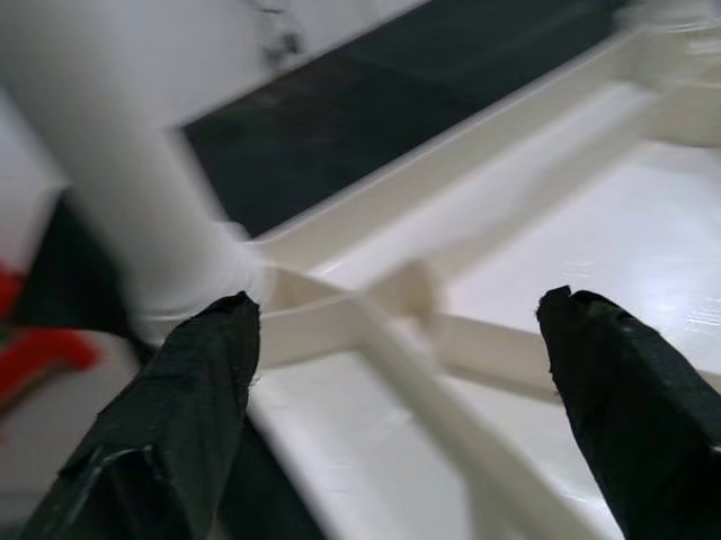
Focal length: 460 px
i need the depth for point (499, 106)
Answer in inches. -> 12.7 inches
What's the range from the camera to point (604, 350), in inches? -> 3.1 inches
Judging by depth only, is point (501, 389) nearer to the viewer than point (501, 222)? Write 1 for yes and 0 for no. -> 1
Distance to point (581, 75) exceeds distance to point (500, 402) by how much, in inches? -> 5.5 inches
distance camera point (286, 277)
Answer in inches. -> 8.8 inches
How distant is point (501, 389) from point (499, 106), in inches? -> 8.8 inches
